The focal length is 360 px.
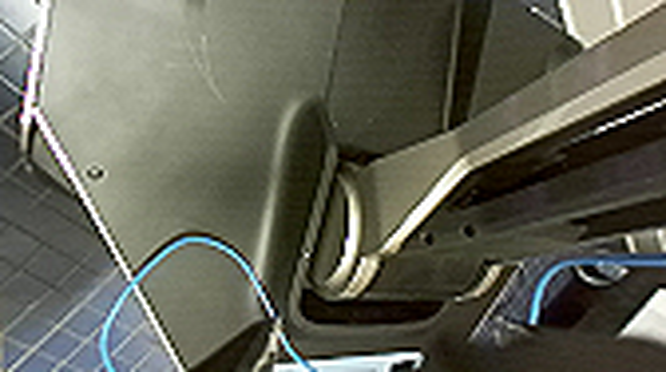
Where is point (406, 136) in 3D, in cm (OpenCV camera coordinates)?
(9.5, -7.1, 43.1)

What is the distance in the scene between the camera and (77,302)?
0.57 metres

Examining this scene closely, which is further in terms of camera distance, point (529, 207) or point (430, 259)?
point (430, 259)

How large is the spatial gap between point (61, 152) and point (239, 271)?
0.557 ft

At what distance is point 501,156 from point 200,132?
9.15 inches

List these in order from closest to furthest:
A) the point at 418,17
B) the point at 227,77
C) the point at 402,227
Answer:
the point at 402,227, the point at 227,77, the point at 418,17

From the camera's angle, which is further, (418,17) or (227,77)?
(418,17)

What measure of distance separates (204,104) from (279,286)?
0.586ft

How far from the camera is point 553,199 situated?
0.18m

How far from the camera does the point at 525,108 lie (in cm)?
19.6

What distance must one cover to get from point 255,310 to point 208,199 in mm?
120

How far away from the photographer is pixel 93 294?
58.0 cm

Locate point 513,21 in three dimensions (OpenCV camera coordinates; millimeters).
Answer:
(233, -218, 444)

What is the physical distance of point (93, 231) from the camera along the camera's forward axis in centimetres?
55.7

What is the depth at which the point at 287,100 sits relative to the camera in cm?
33.0

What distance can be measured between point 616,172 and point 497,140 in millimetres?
64

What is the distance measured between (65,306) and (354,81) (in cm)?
57.3

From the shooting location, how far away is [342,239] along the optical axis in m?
0.29

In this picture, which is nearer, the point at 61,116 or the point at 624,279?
the point at 61,116

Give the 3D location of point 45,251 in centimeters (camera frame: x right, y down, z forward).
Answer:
(-43.1, 8.7, 53.6)

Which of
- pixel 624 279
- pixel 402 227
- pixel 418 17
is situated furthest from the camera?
pixel 624 279

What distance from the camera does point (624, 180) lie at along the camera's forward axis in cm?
15.6

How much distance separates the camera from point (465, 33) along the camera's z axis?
1.473ft
